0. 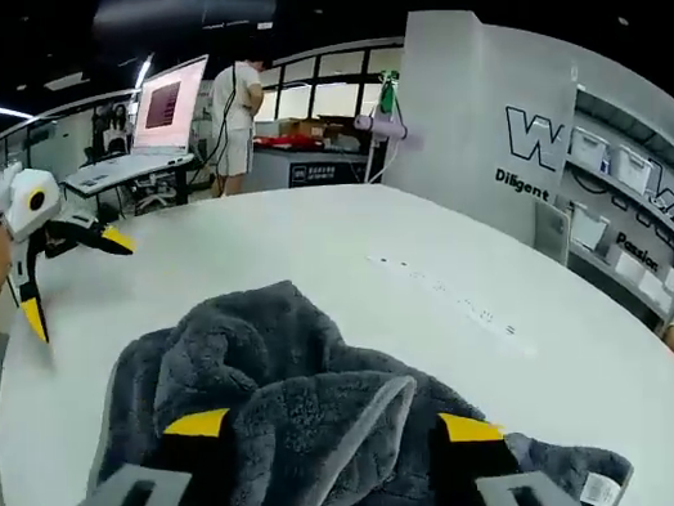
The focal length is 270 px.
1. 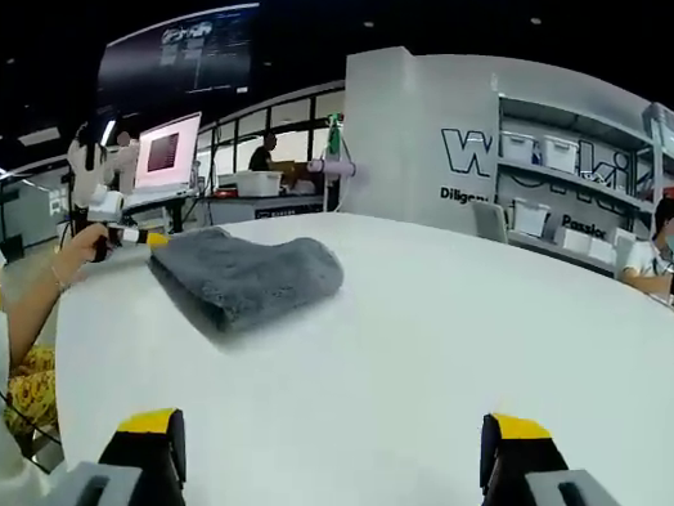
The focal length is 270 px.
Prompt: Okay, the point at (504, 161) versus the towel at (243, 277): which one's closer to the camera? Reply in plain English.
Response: Going with the towel at (243, 277).

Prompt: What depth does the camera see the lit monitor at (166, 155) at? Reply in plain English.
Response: The depth is 0.710 m.

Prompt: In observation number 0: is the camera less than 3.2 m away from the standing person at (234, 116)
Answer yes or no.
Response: Yes

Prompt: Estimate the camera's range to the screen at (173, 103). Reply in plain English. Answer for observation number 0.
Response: It's roughly 0.492 m from the lens.

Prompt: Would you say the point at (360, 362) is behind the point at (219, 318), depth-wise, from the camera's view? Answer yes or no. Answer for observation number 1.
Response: No

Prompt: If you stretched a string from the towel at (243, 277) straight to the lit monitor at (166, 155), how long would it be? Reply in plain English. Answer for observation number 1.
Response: Looks like 0.719 m.

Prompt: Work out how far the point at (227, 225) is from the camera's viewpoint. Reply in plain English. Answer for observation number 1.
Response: Around 0.870 m.

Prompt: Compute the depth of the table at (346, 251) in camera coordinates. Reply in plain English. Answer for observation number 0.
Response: Approximately 0.461 m.

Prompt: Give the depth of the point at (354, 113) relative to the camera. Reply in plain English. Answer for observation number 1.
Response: Estimated at 2.770 m.

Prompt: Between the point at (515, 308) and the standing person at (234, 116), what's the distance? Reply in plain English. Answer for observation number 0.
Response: Looks like 2.192 m.

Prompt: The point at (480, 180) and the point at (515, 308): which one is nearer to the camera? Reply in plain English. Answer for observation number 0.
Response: It's the point at (515, 308).

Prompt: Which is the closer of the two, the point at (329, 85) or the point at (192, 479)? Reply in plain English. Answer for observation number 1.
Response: The point at (192, 479) is closer.

